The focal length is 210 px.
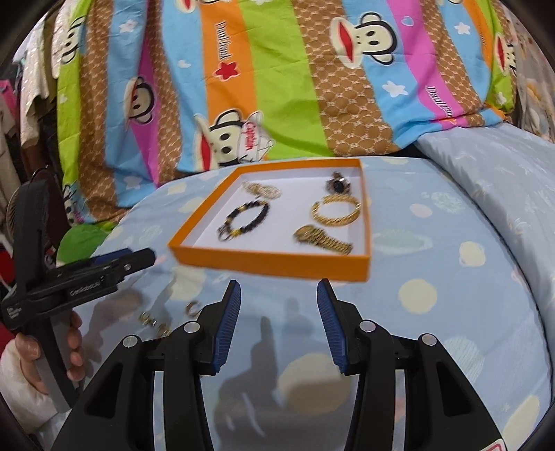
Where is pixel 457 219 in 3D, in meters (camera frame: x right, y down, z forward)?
(0.215, -0.017, 0.194)

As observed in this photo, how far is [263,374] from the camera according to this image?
128 mm

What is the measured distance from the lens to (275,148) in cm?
47.5

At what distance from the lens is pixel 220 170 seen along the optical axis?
445 millimetres

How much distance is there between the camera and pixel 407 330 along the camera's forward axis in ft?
0.415

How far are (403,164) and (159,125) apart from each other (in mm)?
696

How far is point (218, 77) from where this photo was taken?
1.460 feet

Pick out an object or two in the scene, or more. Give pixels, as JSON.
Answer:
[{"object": "pale blue pillow", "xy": [503, 167]}, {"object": "rings", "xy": [156, 321]}]

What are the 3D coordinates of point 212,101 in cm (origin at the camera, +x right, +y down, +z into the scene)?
(-17.0, -34.1, 46.1)

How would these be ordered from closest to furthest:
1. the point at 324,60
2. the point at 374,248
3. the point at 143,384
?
the point at 143,384 < the point at 374,248 < the point at 324,60

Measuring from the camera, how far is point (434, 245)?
0.584 ft

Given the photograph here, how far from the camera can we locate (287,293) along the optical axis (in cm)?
18.1

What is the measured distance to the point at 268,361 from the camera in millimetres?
135

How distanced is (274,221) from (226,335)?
0.635ft

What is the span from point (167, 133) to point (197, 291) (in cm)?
58.5

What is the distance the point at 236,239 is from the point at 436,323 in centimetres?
22.4

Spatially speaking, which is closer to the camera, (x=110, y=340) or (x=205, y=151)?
(x=110, y=340)

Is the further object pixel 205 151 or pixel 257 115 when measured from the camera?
pixel 205 151
